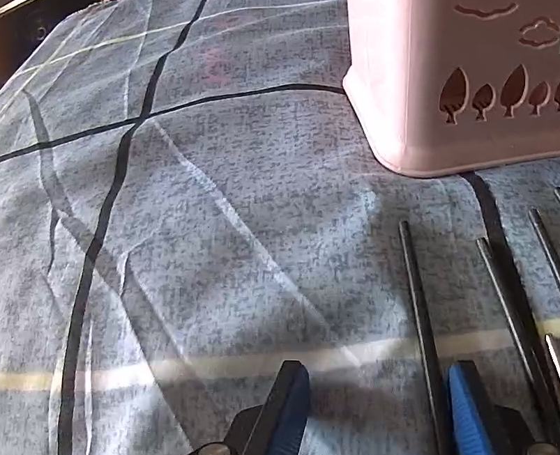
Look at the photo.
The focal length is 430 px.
Depth comparison of pixel x=438, y=410 and pixel x=276, y=32: the farther is pixel x=276, y=32.
The range from the camera to pixel x=399, y=272 is 0.139 meters.
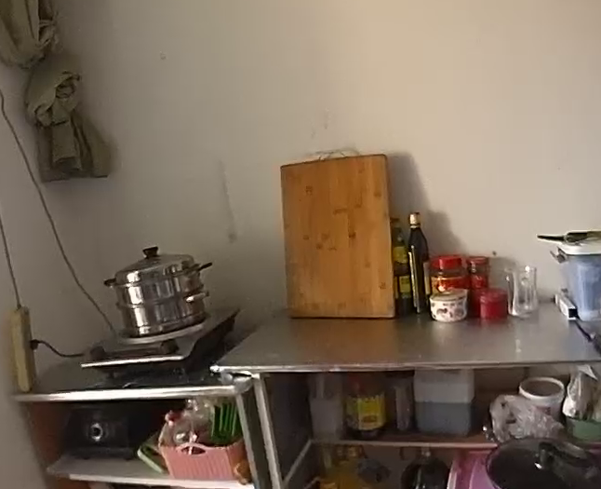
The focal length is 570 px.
Depth comparison of pixel x=141, y=45 and pixel x=580, y=461: the farther is pixel x=141, y=45.
The range from the camera to pixel x=295, y=132 is 1.640 meters.
